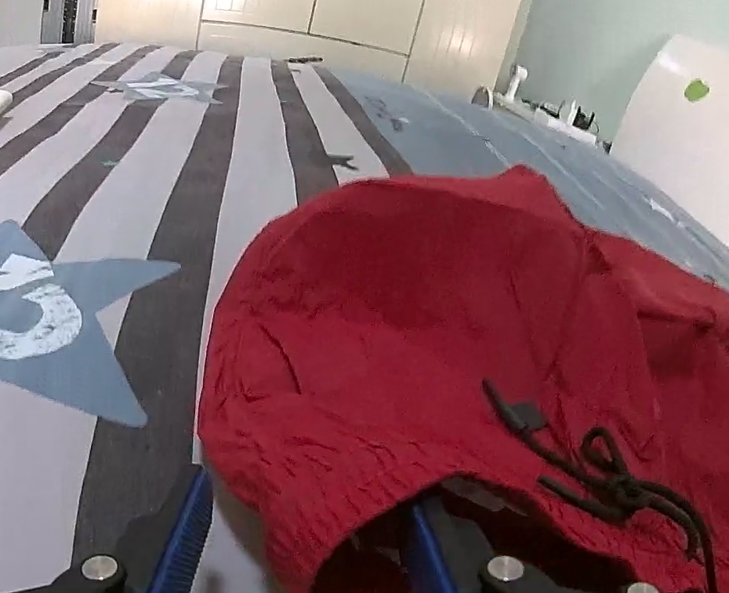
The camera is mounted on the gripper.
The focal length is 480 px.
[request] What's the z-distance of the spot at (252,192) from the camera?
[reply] 369 millimetres
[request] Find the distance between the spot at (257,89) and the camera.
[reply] 696 millimetres
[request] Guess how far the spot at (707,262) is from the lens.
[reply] 703 millimetres
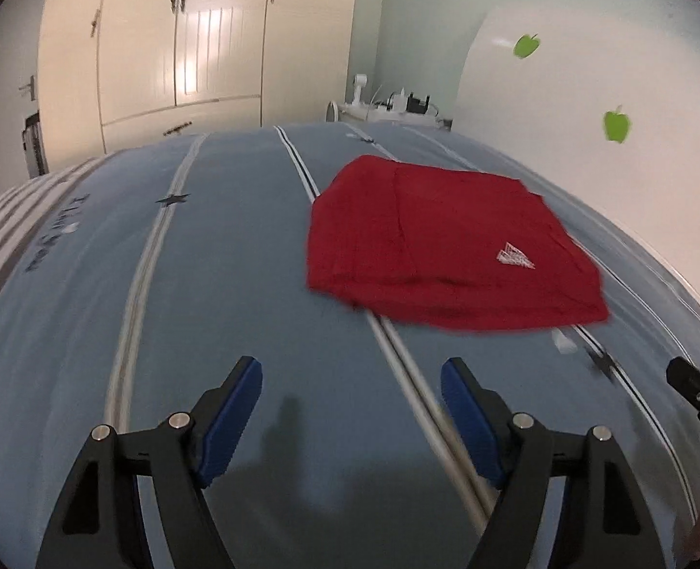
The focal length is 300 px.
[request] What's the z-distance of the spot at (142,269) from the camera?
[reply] 205 millimetres
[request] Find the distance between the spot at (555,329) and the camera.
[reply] 193 millimetres
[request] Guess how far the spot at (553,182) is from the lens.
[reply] 558 millimetres
